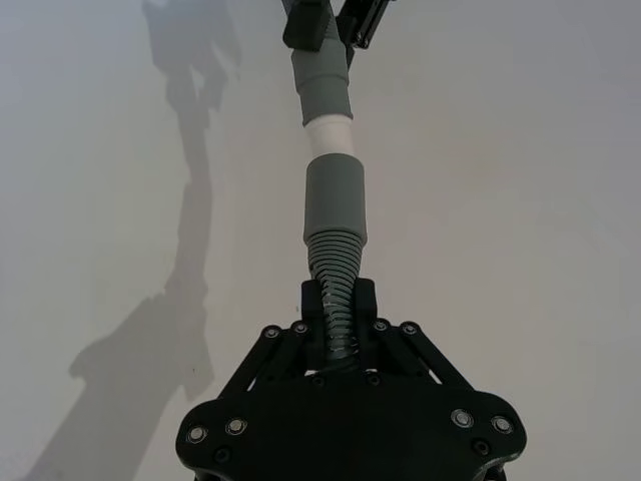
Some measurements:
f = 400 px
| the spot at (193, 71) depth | 350 millimetres |
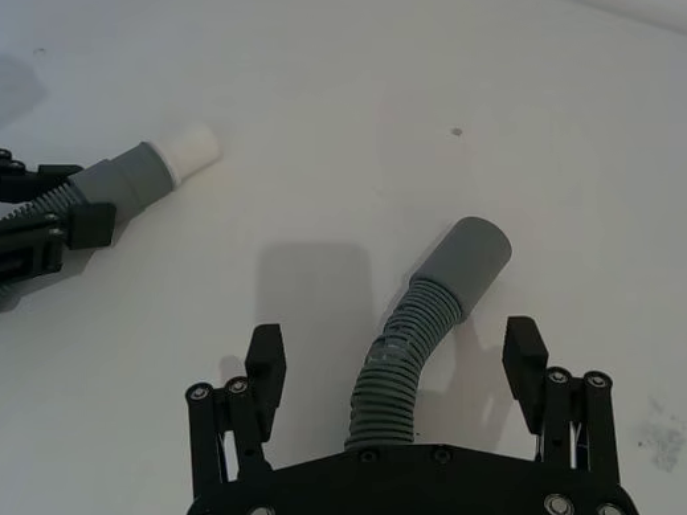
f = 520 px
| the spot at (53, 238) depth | 206 millimetres |
